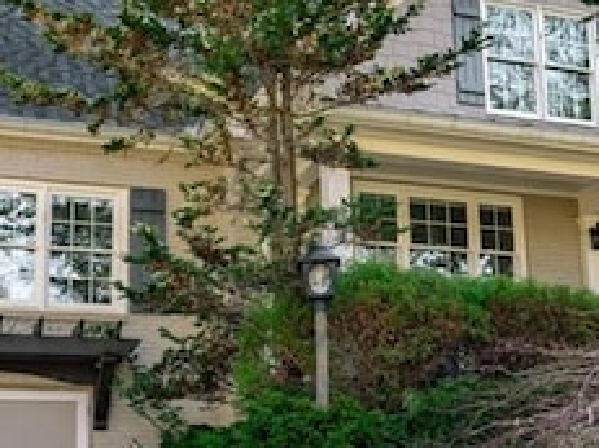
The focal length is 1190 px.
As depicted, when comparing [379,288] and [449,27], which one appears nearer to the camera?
[379,288]

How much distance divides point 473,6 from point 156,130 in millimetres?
4127

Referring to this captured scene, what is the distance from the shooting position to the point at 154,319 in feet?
43.5

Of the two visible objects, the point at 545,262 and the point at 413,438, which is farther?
the point at 545,262

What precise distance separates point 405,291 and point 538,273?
4.66m

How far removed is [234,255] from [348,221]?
3.42ft

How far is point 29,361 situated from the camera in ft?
40.2

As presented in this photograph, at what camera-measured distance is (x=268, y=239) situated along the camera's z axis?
10.4 meters

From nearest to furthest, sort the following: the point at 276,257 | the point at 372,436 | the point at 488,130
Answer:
the point at 372,436
the point at 276,257
the point at 488,130

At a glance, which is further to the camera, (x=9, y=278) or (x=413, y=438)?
(x=9, y=278)

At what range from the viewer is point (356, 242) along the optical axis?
11104 mm

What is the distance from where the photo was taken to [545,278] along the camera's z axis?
14279 millimetres

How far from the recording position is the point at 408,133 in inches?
491

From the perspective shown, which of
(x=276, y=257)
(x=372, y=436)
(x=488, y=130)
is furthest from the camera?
(x=488, y=130)

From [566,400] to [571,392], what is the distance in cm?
12

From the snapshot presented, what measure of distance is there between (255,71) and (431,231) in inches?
156

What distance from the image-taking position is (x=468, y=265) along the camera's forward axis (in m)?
14.0

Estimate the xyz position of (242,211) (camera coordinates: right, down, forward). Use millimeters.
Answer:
(-490, -118, 10451)

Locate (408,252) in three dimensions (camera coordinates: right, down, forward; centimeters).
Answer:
(127, 33, 1378)

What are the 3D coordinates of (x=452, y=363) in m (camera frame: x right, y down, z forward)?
(1.29, 1.17, 10.04)

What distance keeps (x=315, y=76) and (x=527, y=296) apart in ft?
9.05

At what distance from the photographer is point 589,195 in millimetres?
14465

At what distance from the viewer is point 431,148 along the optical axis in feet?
41.3
